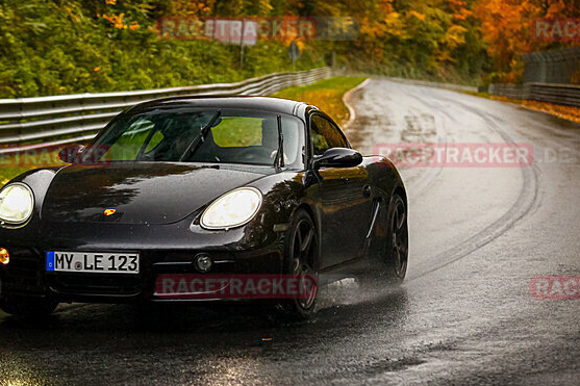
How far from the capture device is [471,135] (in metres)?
57.9

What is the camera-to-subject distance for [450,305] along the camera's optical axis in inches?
591

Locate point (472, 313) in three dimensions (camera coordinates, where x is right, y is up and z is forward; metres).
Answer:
(1.24, -0.82, 14.40)

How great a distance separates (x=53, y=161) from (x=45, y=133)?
19.6 inches

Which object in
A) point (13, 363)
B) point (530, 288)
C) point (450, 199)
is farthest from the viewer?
point (450, 199)

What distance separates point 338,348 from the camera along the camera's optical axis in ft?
40.0

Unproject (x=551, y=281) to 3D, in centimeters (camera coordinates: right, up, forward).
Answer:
(211, -71, 1705)

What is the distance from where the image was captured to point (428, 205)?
2800 cm

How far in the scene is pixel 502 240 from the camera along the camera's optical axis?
2182cm

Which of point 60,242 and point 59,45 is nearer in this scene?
point 60,242

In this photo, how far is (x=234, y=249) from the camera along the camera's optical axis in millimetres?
12452

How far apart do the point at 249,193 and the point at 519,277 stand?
4925mm

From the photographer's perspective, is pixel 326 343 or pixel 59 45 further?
pixel 59 45

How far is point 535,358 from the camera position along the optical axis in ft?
38.8

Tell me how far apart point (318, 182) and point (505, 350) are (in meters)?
2.74

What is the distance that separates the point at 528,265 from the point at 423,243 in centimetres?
278

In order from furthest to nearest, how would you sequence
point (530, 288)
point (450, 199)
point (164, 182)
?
point (450, 199), point (530, 288), point (164, 182)

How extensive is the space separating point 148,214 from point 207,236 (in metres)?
0.40

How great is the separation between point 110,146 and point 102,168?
105cm

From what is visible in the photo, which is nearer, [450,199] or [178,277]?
[178,277]

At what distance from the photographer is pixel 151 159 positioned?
48.9 ft

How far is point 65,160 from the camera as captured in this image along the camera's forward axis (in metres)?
15.4

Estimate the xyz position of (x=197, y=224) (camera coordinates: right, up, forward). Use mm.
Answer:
(-555, -187, 12604)
